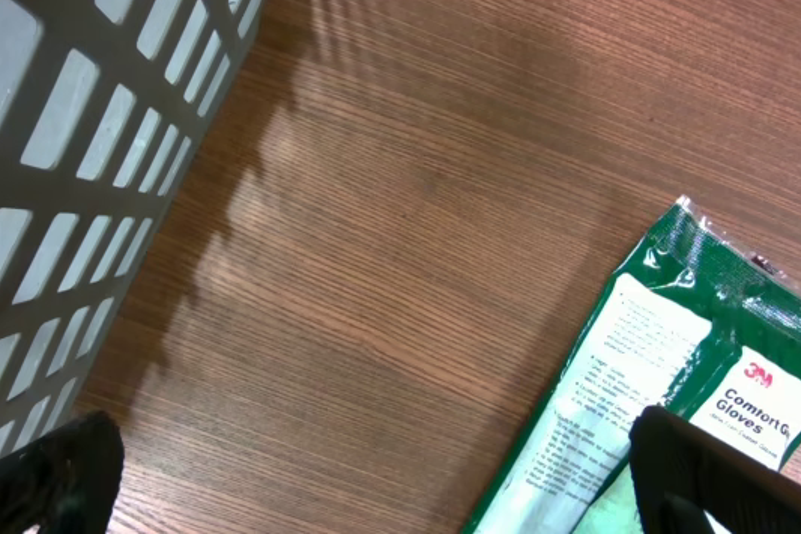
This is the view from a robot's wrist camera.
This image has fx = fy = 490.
Which half of the picture (right or left) would you mask so that the packet at pixel column 708, row 343 disappears? -> right
If the packet at pixel column 708, row 343 were slid sideways to the farther side edge of the photo, which edge would it reach, left or right? -> left
